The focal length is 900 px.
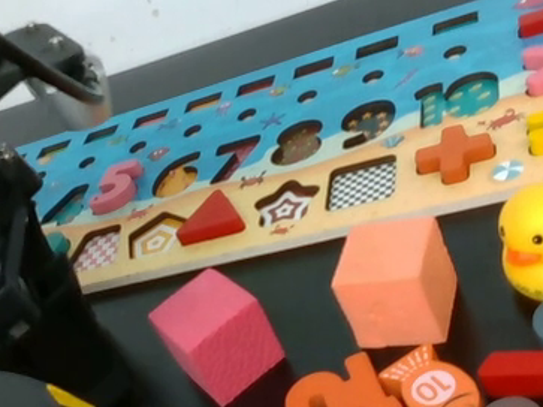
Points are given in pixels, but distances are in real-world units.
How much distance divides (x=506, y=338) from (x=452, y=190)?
77 mm

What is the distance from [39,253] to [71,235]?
0.421 ft

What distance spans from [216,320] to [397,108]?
0.149m

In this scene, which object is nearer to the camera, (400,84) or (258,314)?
(258,314)

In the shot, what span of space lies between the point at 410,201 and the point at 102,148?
8.04 inches

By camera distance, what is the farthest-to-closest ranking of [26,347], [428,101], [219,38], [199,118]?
[219,38] > [199,118] > [428,101] > [26,347]

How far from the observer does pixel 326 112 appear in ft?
1.409

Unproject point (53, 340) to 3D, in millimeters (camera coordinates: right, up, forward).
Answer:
(-75, -47, 306)

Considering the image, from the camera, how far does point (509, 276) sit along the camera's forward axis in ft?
0.987

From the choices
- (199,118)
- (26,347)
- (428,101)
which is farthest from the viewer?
(199,118)

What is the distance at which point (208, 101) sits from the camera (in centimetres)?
49.4

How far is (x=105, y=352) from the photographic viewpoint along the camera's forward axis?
328mm

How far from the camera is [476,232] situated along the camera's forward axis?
0.339m

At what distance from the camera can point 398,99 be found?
0.412 metres

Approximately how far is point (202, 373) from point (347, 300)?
2.22 inches

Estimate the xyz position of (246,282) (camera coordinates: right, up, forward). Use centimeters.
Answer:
(-1.0, -3.2, 36.7)

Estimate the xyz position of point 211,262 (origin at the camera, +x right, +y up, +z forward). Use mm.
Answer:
(-25, -25, 383)

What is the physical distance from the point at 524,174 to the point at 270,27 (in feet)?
0.761

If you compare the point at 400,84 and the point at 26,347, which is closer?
the point at 26,347

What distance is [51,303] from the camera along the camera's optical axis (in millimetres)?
303

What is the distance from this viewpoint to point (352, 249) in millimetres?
306

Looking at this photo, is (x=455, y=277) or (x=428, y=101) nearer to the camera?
(x=455, y=277)

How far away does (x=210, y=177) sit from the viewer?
42.8 cm
